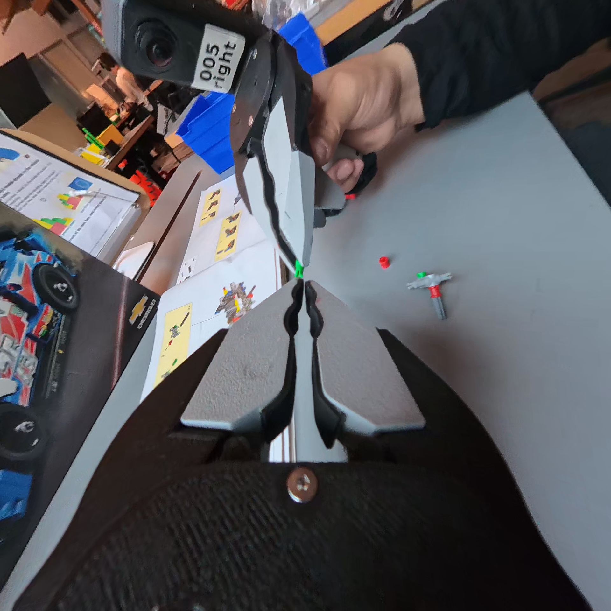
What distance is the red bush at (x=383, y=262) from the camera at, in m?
0.22 m
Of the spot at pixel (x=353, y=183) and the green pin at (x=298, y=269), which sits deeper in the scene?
The spot at pixel (x=353, y=183)
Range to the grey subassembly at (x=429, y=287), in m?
0.18 m
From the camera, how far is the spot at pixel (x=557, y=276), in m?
0.16 m
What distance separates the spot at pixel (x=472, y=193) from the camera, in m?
0.22 m
